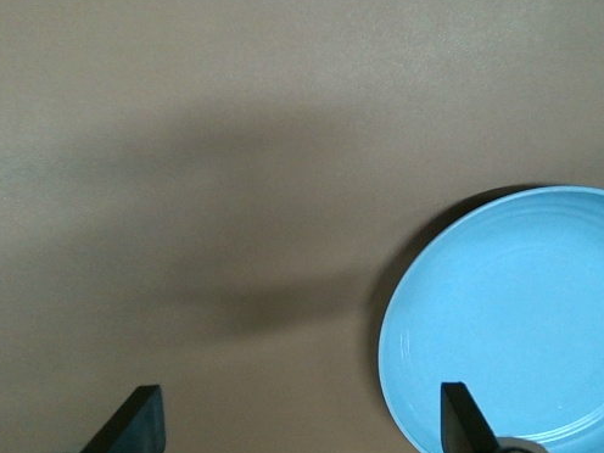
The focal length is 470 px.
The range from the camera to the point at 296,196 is 275mm.
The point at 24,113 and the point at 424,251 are 234mm apart.
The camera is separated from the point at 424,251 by 252mm.
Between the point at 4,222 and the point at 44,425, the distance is 139mm.
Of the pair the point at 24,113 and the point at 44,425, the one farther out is the point at 44,425.
